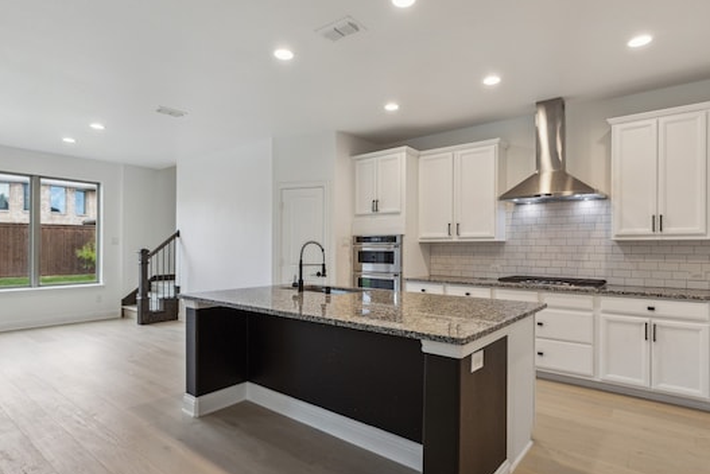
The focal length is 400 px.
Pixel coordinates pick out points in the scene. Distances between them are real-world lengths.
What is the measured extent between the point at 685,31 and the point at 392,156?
9.29 feet

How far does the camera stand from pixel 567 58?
3.16 metres

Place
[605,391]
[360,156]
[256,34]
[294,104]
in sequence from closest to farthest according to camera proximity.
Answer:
[256,34] → [605,391] → [294,104] → [360,156]

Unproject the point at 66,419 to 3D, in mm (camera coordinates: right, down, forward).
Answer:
(-2160, 1372, 3031)

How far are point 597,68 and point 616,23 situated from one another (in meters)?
0.71

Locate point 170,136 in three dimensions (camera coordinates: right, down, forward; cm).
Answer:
(-254, -138, 570)

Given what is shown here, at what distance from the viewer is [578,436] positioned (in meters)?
2.69

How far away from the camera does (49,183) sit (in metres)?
6.84

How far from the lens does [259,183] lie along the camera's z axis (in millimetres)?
5869

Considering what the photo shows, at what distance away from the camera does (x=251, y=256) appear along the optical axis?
234 inches

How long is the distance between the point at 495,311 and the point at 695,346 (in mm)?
2135

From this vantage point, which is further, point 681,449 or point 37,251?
point 37,251

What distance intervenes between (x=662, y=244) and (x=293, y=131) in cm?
424

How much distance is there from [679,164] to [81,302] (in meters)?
8.46

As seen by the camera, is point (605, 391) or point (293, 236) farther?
point (293, 236)

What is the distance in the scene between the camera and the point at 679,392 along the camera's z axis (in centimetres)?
315

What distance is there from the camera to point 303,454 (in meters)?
2.49

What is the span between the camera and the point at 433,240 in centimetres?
484

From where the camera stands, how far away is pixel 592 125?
160 inches

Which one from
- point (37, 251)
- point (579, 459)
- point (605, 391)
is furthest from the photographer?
point (37, 251)

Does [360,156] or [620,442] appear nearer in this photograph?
[620,442]

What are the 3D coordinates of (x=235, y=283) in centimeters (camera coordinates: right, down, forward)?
(-182, 72, 619)

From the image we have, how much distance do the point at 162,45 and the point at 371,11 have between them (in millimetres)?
1590
